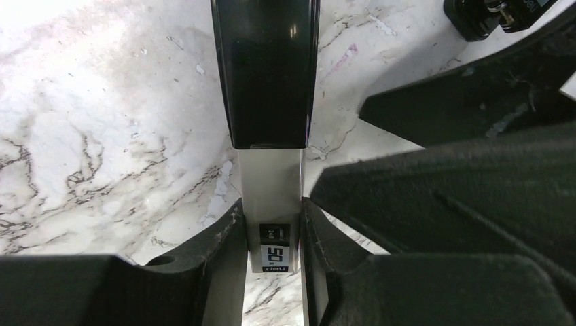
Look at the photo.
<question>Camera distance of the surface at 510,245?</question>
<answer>0.071 m</answer>
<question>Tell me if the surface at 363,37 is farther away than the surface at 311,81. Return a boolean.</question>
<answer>True</answer>
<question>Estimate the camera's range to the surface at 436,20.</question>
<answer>0.162 m</answer>
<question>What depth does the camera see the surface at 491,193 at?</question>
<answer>0.068 m</answer>
